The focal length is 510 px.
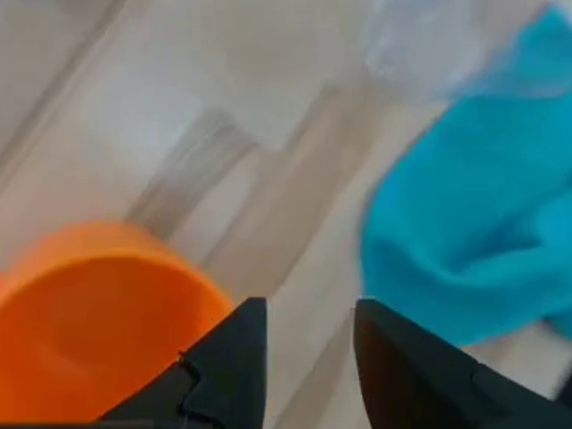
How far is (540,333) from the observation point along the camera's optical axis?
34.9 cm

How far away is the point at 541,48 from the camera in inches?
12.28

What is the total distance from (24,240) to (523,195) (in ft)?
0.919

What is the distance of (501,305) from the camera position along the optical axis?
0.964 ft

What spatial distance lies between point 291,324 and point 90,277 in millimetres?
109

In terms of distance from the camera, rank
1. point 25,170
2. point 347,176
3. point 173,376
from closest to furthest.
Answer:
point 173,376, point 25,170, point 347,176

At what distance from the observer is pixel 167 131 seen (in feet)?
0.754

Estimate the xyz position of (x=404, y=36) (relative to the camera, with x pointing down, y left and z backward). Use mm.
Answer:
(-96, -64, -276)

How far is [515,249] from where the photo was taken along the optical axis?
294 mm

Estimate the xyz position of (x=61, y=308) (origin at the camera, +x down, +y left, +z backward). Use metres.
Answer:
(0.040, 0.096, -0.210)

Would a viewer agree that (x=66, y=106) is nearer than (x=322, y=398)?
Yes

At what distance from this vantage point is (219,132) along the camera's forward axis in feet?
0.787

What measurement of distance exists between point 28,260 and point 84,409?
0.071 m

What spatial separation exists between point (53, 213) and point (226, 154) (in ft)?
0.270

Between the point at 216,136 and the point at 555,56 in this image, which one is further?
the point at 555,56

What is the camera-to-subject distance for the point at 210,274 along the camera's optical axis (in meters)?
0.247

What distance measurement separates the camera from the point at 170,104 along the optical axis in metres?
0.229

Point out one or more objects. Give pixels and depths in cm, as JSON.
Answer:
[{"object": "orange mug", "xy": [84, 328], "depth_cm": 21.5}]
